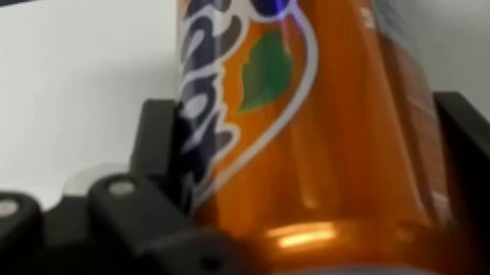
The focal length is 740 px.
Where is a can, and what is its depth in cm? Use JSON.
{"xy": [313, 167], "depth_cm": 12.2}
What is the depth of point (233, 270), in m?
0.10
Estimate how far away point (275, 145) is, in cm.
12.7
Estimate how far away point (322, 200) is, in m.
0.12
